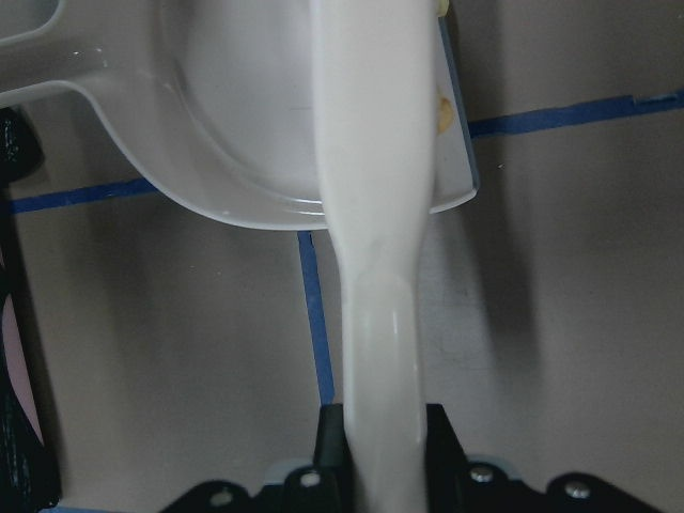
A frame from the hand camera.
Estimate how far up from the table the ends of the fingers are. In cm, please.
Roughly 12.3 centimeters
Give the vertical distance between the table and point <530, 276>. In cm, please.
Roughly 0.0 centimeters
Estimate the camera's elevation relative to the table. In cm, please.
Roughly 27.2 centimeters
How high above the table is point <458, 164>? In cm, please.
Roughly 1.6 centimeters
